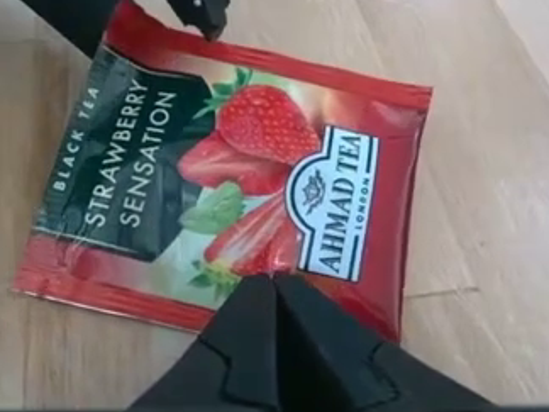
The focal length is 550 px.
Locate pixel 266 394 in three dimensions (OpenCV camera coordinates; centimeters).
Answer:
(-0.1, 2.1, 6.3)

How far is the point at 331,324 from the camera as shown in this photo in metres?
0.082

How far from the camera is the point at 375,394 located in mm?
63

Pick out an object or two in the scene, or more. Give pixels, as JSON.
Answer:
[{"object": "red strawberry tea sachet", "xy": [227, 178]}]

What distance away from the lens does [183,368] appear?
6.7cm

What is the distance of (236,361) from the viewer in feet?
0.227

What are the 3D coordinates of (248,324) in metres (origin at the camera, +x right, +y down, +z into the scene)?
(-0.004, 0.017, 0.081)

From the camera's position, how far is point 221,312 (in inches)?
3.39

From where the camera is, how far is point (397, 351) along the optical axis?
0.245ft

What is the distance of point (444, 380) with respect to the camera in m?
0.067

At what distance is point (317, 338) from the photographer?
0.077m
